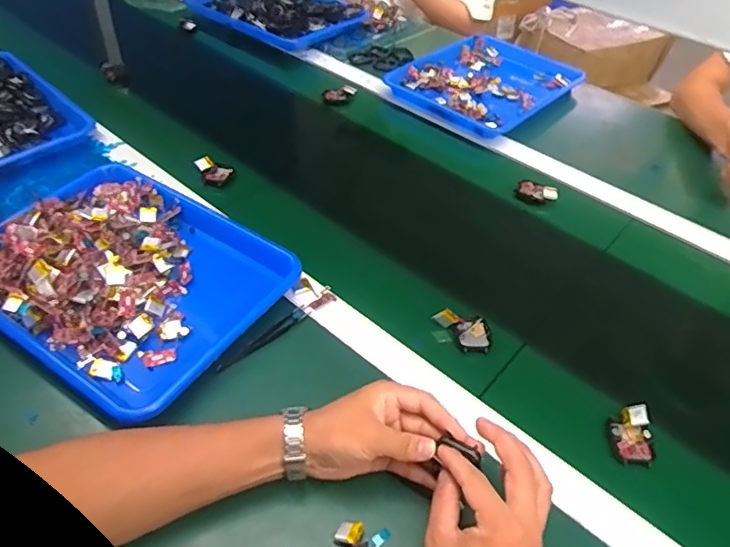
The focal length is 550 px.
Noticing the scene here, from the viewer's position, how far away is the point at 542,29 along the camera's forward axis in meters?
2.184

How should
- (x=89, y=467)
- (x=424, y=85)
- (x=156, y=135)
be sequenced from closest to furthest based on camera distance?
(x=89, y=467), (x=424, y=85), (x=156, y=135)

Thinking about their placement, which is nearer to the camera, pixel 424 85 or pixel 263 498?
pixel 263 498

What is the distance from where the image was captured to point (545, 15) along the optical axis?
2254 mm

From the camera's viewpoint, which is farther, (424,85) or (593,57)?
(593,57)

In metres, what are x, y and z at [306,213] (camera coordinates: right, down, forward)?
(-0.080, -0.082, 0.744)

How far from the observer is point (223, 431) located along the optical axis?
43.7 centimetres

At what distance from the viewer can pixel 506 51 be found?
3.422ft

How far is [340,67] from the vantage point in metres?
1.001

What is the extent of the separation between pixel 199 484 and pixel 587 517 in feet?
1.033

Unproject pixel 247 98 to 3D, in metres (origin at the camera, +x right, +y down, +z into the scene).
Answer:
(-0.344, -0.511, 1.596)

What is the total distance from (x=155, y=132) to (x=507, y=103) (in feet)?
3.911

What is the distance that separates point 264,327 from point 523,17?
7.386ft

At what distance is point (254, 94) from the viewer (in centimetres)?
158.9

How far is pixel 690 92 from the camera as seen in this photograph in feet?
2.936

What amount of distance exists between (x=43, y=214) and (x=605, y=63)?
2196mm

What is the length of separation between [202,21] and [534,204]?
0.784 metres

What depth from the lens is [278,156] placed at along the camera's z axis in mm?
1837

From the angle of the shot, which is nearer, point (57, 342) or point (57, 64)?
point (57, 342)

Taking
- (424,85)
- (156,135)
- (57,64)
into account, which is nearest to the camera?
(424,85)

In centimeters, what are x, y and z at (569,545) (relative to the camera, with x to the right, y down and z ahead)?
(16.1, 21.5, 43.4)

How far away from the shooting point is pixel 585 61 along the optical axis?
2162mm

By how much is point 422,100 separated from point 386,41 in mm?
284
